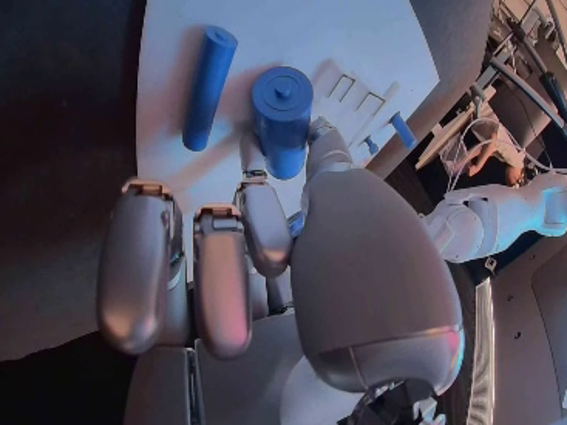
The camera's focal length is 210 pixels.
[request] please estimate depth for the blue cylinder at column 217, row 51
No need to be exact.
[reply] Close to 7 cm.
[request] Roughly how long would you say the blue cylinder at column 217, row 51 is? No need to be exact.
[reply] I'd guess 5 cm.
